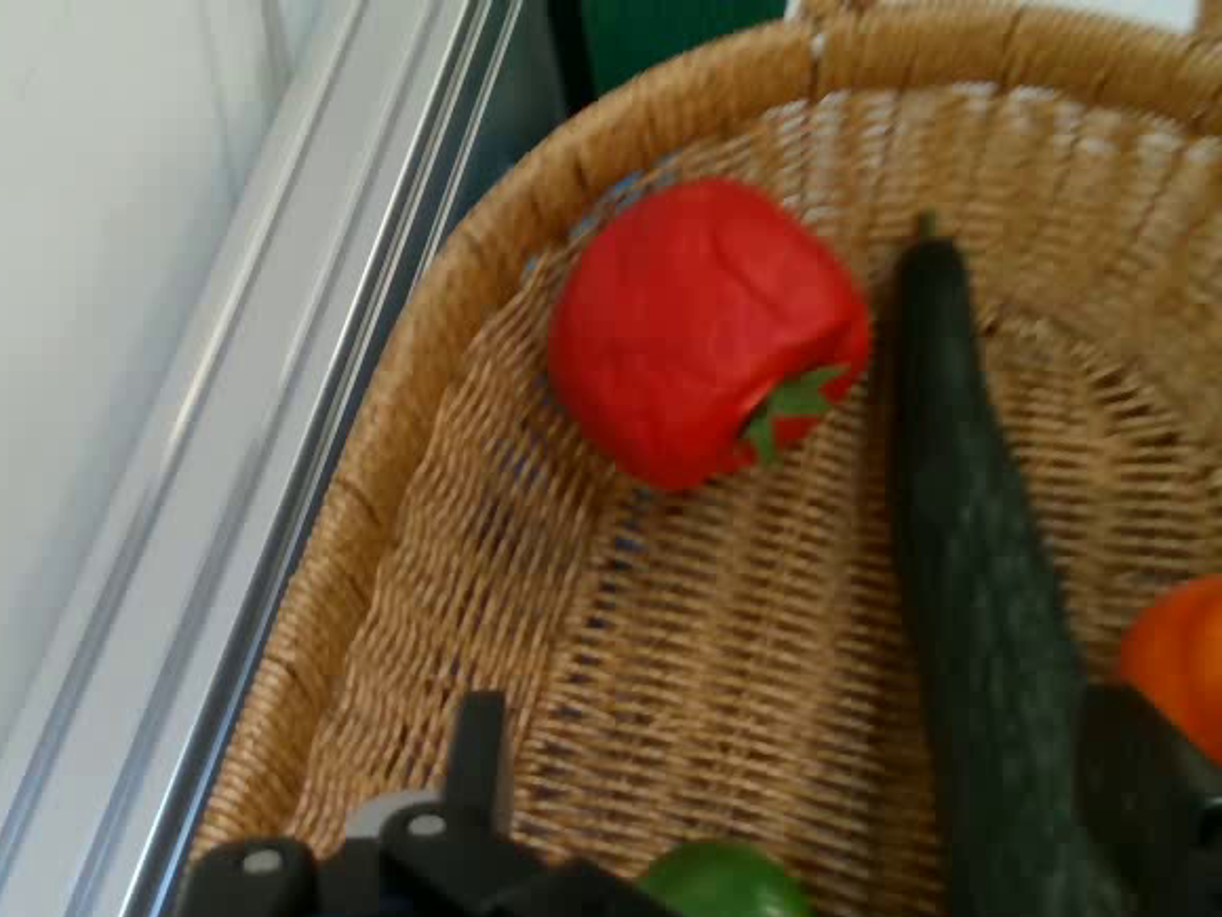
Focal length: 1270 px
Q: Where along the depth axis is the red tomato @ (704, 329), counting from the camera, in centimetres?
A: 29.3
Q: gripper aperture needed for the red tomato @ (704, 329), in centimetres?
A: 7.2
